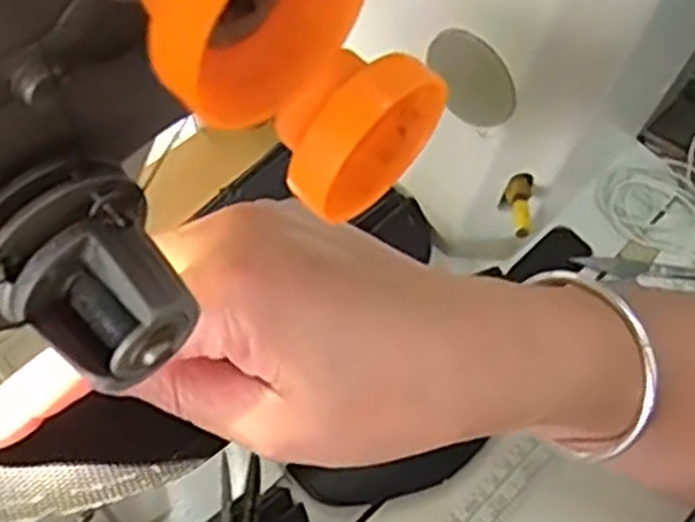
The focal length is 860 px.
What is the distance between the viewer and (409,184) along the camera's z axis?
469 mm

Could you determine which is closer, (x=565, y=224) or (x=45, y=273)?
(x=45, y=273)

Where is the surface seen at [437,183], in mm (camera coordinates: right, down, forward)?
(47, -41, 451)

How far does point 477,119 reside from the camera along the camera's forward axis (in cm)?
38.3

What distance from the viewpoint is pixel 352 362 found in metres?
0.216

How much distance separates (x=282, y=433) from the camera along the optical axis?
0.729 ft

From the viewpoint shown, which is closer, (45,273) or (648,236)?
(45,273)

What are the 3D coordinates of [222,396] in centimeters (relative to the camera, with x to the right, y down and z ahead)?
(-3.3, 3.6, 22.8)

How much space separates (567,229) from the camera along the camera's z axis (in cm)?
50.4

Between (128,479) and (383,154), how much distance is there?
0.487ft

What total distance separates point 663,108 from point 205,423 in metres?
0.398

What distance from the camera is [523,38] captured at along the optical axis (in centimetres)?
33.8

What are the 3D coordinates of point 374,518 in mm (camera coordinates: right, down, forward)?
(13, 124, 413)

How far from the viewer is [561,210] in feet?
1.667

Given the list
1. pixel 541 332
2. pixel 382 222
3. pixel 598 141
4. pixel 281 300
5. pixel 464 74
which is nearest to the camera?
pixel 281 300

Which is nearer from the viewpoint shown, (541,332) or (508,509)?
(541,332)

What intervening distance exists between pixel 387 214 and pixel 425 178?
0.031m

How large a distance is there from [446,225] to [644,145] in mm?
163

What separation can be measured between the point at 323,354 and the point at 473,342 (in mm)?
45

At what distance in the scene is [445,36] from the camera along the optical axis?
1.196 feet

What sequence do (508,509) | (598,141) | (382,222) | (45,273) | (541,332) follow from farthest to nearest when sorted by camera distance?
(598,141), (382,222), (508,509), (541,332), (45,273)

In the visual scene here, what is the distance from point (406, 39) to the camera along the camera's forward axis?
39.5 centimetres

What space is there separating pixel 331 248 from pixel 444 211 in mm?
237
